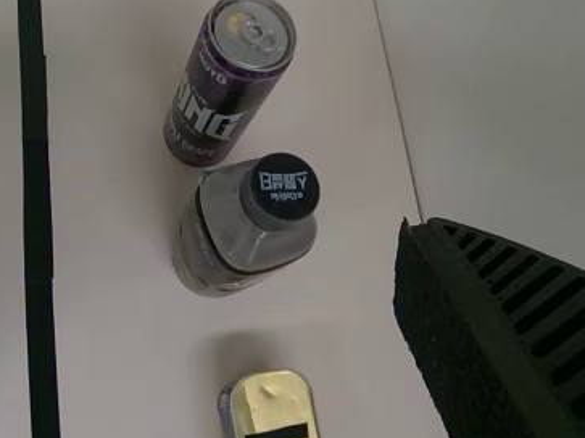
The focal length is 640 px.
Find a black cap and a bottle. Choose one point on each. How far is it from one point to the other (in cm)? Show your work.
Black cap: pixel (279, 187), depth ≈ 33.0 cm
Bottle: pixel (247, 224), depth ≈ 34.3 cm
Gap in the image plane ≈ 2.6 cm
Depth gap = 34.3 - 33.0 = 1.3 cm
Distance = √(gap in the image plane² + depth gap²) = √(2.6² + 1.3²) = 2.9 cm
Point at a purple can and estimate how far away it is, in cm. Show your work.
Position in the image: (244, 47)
Edges: (187, 65), (266, 95)
Size in pixels = √((266 - 187)² + (95 - 65)²) = 85 px
Real size ≈ 5.2 cm
Distance = focal length · real size / size in pixels = 640 · 5.2 / 85 = 39.2 cm
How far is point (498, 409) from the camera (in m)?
0.07
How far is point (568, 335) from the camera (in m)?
0.08
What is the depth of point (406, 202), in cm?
53.8
